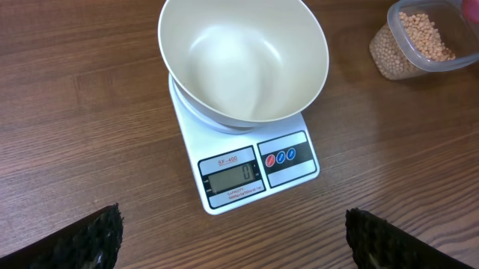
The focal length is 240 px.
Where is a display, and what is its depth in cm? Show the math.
Pixel: (235, 176)
Opposite edges: (211, 185), (252, 171)
Span in pixels = √((252 - 211)² + (185 - 171)²) = 43 px
Physical span ≈ 4.9 cm
Distance = focal length × physical span / span in pixels = 240 × 4.9 / 43 = 27.3 cm
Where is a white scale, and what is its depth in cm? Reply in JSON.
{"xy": [250, 164], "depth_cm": 28.1}
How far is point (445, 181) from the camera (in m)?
0.364
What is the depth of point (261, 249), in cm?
27.5
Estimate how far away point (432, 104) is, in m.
0.403
